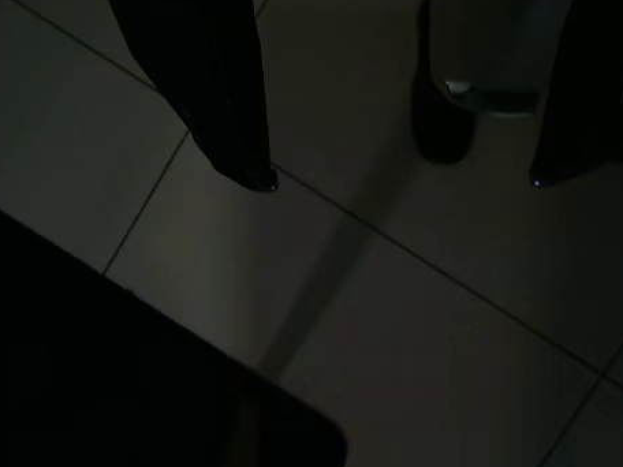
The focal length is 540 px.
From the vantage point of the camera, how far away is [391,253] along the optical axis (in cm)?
65.7

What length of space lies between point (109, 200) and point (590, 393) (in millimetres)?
650

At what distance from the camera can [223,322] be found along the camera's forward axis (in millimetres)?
695

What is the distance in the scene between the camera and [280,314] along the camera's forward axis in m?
0.68

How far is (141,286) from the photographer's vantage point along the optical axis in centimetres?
70.8

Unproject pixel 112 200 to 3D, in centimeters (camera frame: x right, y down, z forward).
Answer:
(-25.1, -4.2, 71.2)

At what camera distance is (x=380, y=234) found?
65.7cm

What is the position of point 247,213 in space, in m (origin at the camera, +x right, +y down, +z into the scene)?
(-0.077, -0.024, 0.680)

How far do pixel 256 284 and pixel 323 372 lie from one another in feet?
0.45

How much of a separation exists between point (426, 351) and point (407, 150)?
0.25 m

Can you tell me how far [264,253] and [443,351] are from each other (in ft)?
0.83

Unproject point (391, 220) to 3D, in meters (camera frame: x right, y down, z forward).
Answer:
(0.097, -0.016, 0.654)

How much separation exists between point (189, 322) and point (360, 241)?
0.793 feet

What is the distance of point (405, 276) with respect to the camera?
656 millimetres

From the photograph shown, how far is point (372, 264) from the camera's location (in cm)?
66.1

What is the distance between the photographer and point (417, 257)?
652mm

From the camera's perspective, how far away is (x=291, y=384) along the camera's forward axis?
0.69 metres

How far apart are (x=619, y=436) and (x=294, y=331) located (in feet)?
1.40
